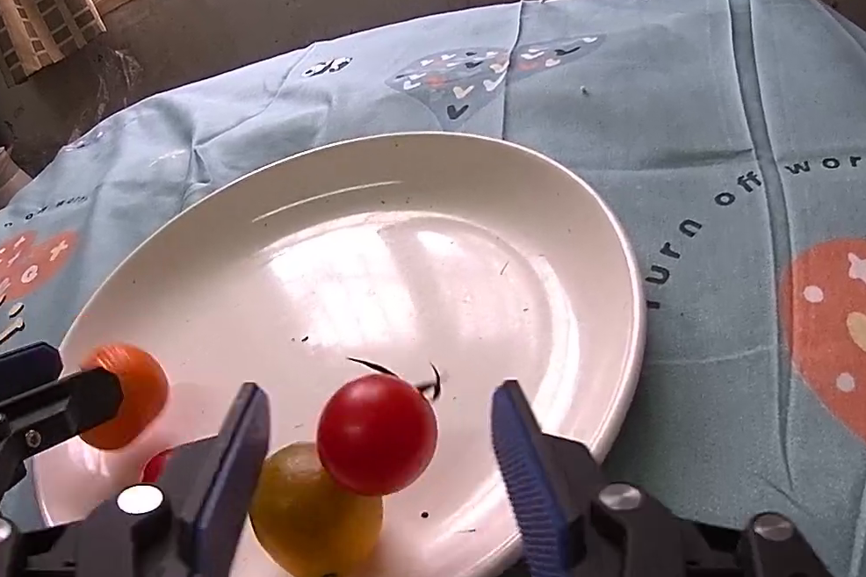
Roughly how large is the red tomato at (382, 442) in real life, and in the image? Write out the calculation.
Actual size ≈ 2.8 cm
Opposite edges: (337, 391), (415, 479)
Apparent size = √((415 - 337)² + (479 - 391)²) = 118 px
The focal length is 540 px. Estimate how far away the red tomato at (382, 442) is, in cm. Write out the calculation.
Distance from the camera = focal length × actual size / apparent size = 540 × 2.8 / 118 = 12.8 cm
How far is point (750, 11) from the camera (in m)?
0.319
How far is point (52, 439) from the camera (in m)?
0.134
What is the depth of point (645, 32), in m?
0.335
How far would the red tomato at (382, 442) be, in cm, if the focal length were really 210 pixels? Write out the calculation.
Distance from the camera = focal length × actual size / apparent size = 210 × 2.8 / 118 = 5.0 cm
